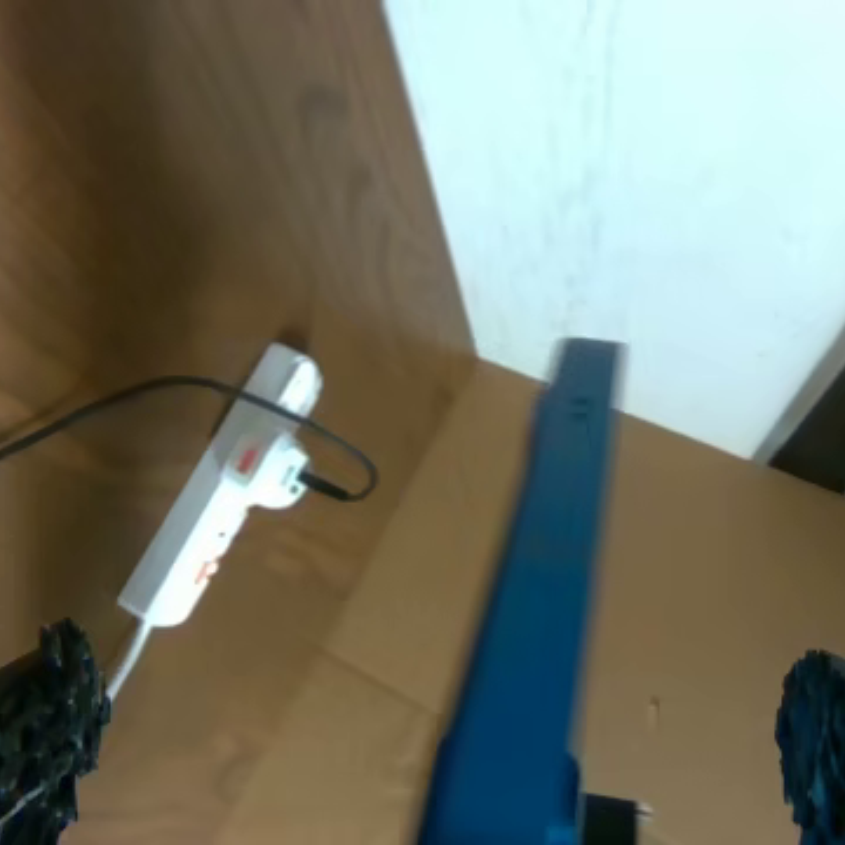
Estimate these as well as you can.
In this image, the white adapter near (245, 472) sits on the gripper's left.
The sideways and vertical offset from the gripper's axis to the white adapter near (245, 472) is 12.7 centimeters to the left and 17.3 centimeters down.
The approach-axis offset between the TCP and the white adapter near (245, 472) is 35.6 centimeters.
